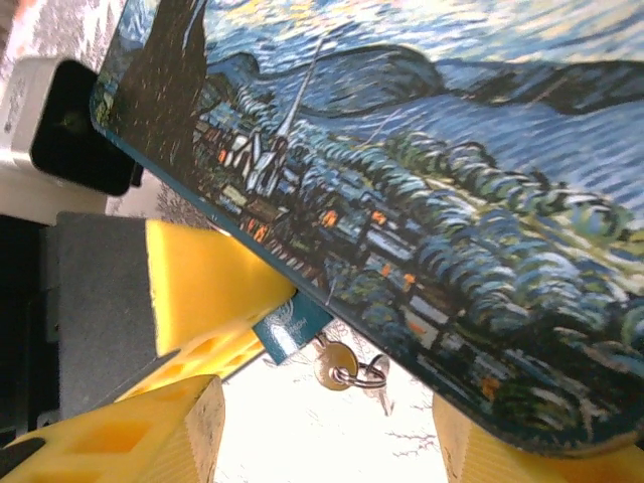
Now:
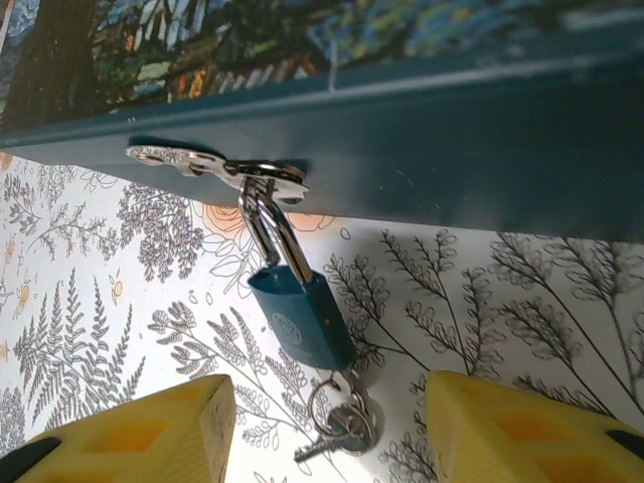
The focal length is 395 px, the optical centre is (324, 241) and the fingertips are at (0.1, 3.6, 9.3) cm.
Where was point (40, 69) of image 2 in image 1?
[148, 101]
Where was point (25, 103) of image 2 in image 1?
[132, 120]
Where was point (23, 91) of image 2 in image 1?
[130, 105]
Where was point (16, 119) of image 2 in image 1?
[123, 127]
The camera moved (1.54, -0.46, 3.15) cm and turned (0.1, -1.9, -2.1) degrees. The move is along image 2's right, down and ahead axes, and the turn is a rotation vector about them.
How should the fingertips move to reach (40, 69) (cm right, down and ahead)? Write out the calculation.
Match in image 1: (148, 101)
Lens distortion: small
Without the rotation = (148, 101) rotated by (-0.1, 1.9, 2.1) degrees = (169, 98)
Shift in x = 169 − 40 = 129 px
Pixels from centre = 169 − 324 = -155 px
Depth = (focal length × move right − pixels from centre × move ahead) ÷ shift = (395 × 1.54 − (-155) × 3.15) ÷ 129 = (608.3 − (-488.25)) ÷ 129 = 1096.55 ÷ 129 = 8.5 cm
Right of the camera = (x − centre x) × depth ÷ focal length = (40 − 324) × 8.5 ÷ 395 = -6.1 cm
Down from the camera = (y − centre y) × depth ÷ focal length = (69 − 241) × 8.5 ÷ 395 = -3.7 cm
From the fingertips = (right, down, depth) − fingertips = (-6.1, -3.7, 8.5) − (0.1, 3.6, 9.3) = (-6.2, -7.3, -0.8) cm
Between the fingers? no
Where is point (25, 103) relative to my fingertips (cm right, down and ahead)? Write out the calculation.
Match in image 1: (132, 120)
Lens distortion: small
Without the rotation = (132, 120) rotated by (-0.1, 1.9, 2.1) degrees = (152, 116)
Shift in x = 152 − 25 = 127 px
Pixels from centre = 152 − 324 = -172 px
Depth = (focal length × move right − pixels from centre × move ahead) ÷ shift = (395 × 1.54 − (-172) × 3.15) ÷ 127 = (608.3 − (-541.8)) ÷ 127 = 1150.1 ÷ 127 = 9.1 cm
Right of the camera = (x − centre x) × depth ÷ focal length = (25 − 324) × 9.1 ÷ 395 = -6.9 cm
Down from the camera = (y − centre y) × depth ÷ focal length = (103 − 241) × 9.1 ÷ 395 = -3.2 cm
From the fingertips = (right, down, depth) − fingertips = (-6.9, -3.2, 9.1) − (0.1, 3.6, 9.3) = (-7.0, -6.8, -0.2) cm
Between the fingers? no
